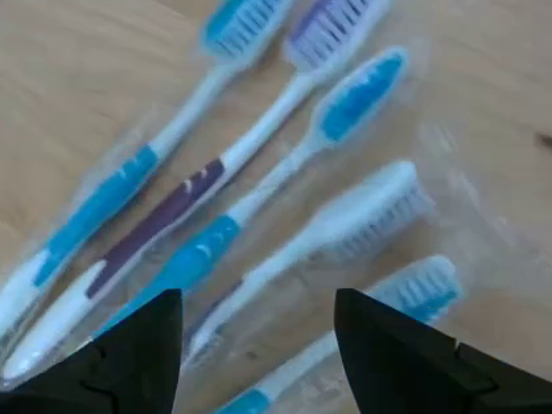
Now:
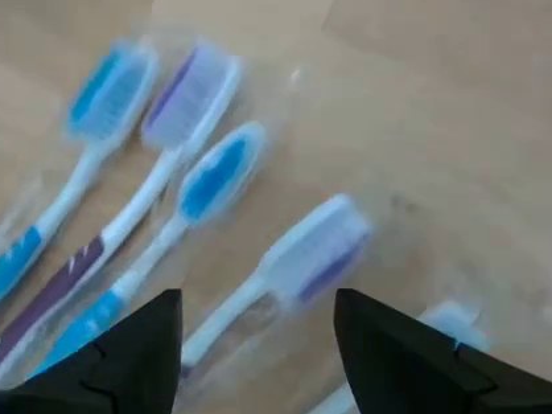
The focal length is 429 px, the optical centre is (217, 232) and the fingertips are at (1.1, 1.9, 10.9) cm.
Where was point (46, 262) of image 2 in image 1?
[159, 183]
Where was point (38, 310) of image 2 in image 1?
[148, 232]
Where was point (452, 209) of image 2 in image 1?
out of view
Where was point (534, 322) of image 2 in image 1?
out of view
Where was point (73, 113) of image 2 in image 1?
[210, 26]
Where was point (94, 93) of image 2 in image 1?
[238, 5]
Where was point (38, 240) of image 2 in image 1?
[153, 159]
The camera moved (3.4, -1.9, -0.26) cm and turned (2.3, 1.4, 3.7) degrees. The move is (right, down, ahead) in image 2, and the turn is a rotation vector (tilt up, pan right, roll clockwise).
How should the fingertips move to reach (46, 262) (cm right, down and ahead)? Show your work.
Match in image 1: (159, 183)
Lens distortion: small
Corrected for the turn = (159, 183) rotated by (-2.3, -1.4, -3.7) degrees = (146, 204)
Disparity in x = 146 - 46 = 100 px
Pixels from centre = 146 - 217 = -71 px
Depth = (focal length * move right - pixels from centre * move ahead) / disparity = (429 * 3.4 - (-71) * (-0.26)) / 100 = (1458.6 - 18.46) / 100 = 1440.14 / 100 = 14.4 cm
Right of the camera = (x - centre x) * depth / focal length = (46 - 217) * 14.4 / 429 = -5.7 cm
Down from the camera = (y - centre y) * depth / focal length = (262 - 232) * 14.4 / 429 = 1.0 cm
Offset = (right, down, depth) - fingertips = (-5.7, 1.0, 14.4) - (1.1, 1.9, 10.9) = (-6.8, -0.9, 3.5) cm
If I closed now, would that point be between the fingertips? no
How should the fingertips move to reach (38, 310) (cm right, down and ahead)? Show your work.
Match in image 1: (148, 232)
Lens distortion: small
Corrected for the turn = (148, 232) rotated by (-2.3, -1.4, -3.7) degrees = (138, 254)
Disparity in x = 138 - 38 = 100 px
Pixels from centre = 138 - 217 = -79 px
Depth = (focal length * move right - pixels from centre * move ahead) / disparity = (429 * 3.4 - (-79) * (-0.26)) / 100 = (1458.6 - 20.54) / 100 = 1438.06 / 100 = 14.4 cm
Right of the camera = (x - centre x) * depth / focal length = (38 - 217) * 14.4 / 429 = -6.0 cm
Down from the camera = (y - centre y) * depth / focal length = (310 - 232) * 14.4 / 429 = 2.6 cm
Offset = (right, down, depth) - fingertips = (-6.0, 2.6, 14.4) - (1.1, 1.9, 10.9) = (-7.1, 0.7, 3.5) cm
If I closed now, would that point be between the fingertips? no
